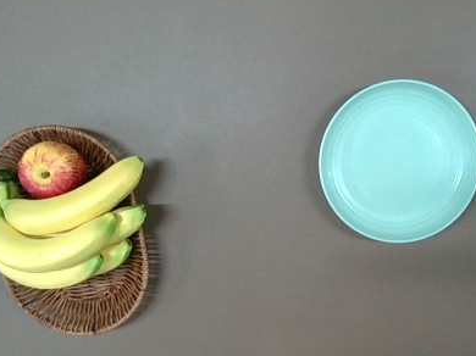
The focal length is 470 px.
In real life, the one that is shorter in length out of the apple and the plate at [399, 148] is the apple.
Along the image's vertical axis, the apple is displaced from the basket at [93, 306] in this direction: up.
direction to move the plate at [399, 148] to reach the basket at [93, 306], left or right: left
